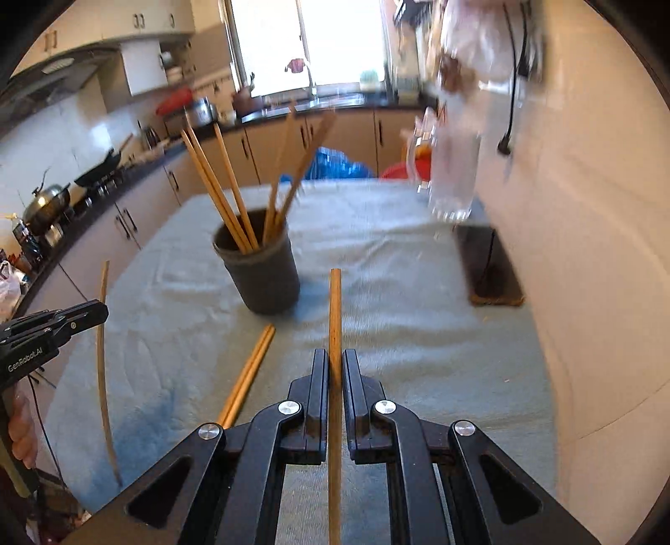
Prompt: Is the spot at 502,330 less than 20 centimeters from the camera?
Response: no

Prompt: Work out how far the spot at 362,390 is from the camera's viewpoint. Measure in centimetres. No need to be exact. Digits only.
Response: 8

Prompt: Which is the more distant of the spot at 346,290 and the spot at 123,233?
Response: spot at 123,233

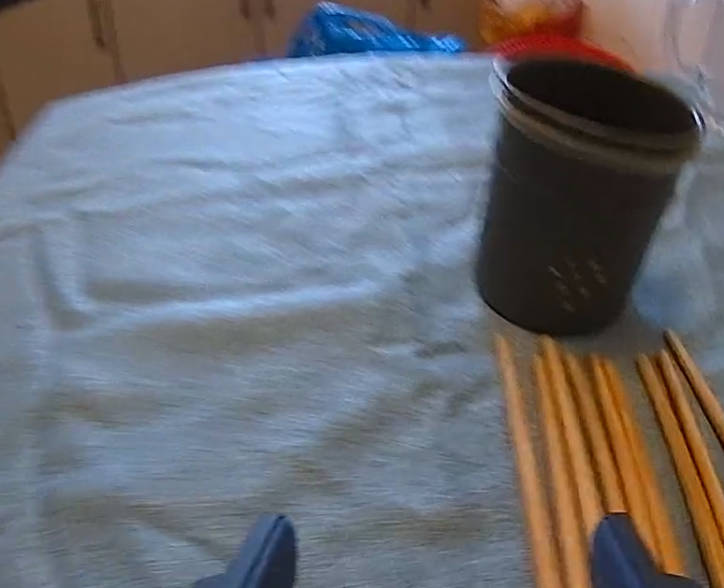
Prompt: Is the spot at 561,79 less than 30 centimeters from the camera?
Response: yes

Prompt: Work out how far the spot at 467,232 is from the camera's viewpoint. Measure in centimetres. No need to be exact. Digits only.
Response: 29

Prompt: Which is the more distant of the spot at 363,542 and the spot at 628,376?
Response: spot at 628,376

